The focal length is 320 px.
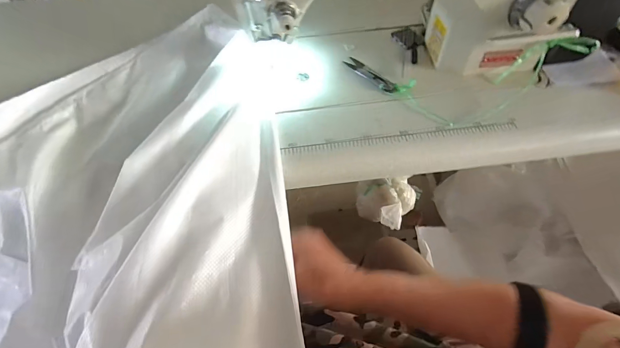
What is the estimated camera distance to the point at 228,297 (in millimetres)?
295

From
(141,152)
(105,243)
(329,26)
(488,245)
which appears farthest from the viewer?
(488,245)

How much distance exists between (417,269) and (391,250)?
0.188ft

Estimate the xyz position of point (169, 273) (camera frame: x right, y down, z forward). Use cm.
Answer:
(-12.8, 9.1, 29.5)

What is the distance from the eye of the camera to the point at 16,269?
1.289 feet

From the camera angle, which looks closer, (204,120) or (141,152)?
(141,152)

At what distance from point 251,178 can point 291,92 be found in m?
0.164

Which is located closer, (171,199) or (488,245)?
(171,199)

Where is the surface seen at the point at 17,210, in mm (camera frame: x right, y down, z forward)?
(-330, 42, 371)

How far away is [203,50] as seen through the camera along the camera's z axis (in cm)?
52.2

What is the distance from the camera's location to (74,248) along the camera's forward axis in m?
0.376

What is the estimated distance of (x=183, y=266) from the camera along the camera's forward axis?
299 mm

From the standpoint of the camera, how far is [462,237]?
845mm

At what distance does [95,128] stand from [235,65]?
0.203 meters

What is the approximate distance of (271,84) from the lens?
474mm

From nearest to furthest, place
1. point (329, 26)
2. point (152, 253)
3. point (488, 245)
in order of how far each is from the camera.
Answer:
point (152, 253) < point (329, 26) < point (488, 245)

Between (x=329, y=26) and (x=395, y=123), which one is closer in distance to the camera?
(x=395, y=123)

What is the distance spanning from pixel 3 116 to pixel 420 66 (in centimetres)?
57.4

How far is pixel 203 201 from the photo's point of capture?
1.099 ft

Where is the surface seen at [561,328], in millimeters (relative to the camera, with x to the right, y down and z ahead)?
(205, 126, 255)

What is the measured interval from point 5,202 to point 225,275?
0.288 meters

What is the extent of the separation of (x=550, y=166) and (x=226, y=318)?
65.4 cm

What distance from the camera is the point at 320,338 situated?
42.5 centimetres
